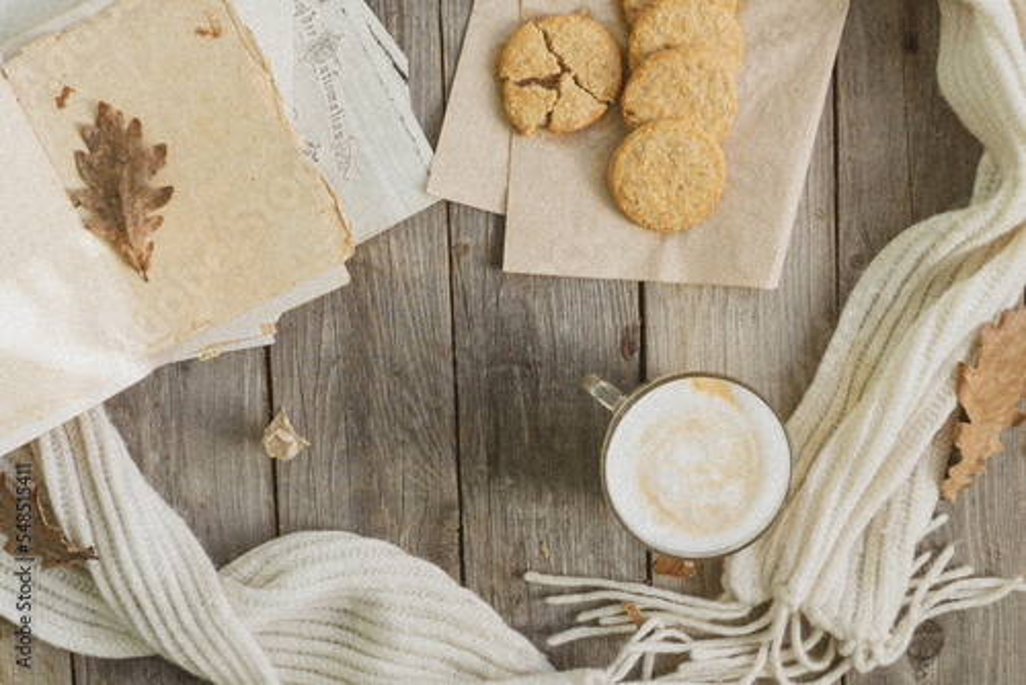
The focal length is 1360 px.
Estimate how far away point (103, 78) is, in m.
0.706
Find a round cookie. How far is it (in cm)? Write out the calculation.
Location: (667, 175)
Edges: (614, 193), (723, 158)
Apparent size = √((723 − 614)² + (193 − 158)²) = 114 px
Actual size ≈ 6.2 cm
Distance from the camera = focal length × actual size ÷ apparent size = 1360 × 6.2 ÷ 114 = 74.0 cm
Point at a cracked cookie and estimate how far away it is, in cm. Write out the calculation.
Location: (559, 74)
Edges: (507, 109), (612, 37)
Apparent size = √((612 − 507)² + (109 − 37)²) = 127 px
Actual size ≈ 6.9 cm
Distance from the camera = focal length × actual size ÷ apparent size = 1360 × 6.9 ÷ 127 = 73.9 cm
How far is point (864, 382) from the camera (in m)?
0.770
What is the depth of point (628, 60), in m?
0.752
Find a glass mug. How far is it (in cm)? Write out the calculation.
Location: (694, 464)
Edges: (585, 388), (774, 519)
Apparent size = √((774 − 585)² + (519 − 388)²) = 230 px
Actual size ≈ 12.1 cm
Distance from the camera = focal length × actual size ÷ apparent size = 1360 × 12.1 ÷ 230 = 71.5 cm
